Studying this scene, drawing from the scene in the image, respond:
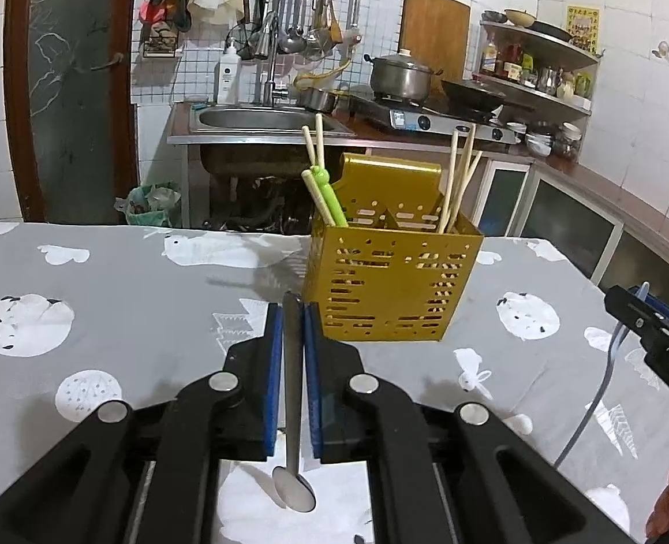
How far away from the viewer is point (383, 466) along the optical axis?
5.5cm

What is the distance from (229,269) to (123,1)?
1.36m

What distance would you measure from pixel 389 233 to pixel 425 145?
38.43 inches

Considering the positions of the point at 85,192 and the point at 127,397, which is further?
the point at 85,192

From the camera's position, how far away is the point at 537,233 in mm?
1501

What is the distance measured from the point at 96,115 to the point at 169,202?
0.58 m

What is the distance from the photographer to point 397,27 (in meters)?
1.39

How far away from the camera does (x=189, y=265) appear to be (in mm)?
397

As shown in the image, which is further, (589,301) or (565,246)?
(565,246)

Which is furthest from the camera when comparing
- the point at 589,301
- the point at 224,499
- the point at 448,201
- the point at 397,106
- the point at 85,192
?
the point at 85,192

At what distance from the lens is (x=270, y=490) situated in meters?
0.21

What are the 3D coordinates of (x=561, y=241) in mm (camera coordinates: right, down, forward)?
(1041, -104, 1385)

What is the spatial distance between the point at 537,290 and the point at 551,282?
5.2 centimetres

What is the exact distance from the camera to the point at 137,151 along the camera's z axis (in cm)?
131.0

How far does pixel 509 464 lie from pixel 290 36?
1508 mm

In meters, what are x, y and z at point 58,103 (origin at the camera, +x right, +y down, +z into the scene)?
(-1.168, -0.689, 1.050)

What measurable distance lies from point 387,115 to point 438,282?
981 mm

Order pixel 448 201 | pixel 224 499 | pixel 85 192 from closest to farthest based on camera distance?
pixel 224 499, pixel 448 201, pixel 85 192

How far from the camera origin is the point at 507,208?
1.52m

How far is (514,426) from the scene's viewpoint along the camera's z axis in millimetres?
286

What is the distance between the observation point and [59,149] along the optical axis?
3.822ft

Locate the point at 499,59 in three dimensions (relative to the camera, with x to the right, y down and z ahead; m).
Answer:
(0.962, -1.130, 1.572)

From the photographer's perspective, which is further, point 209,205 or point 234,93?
point 209,205
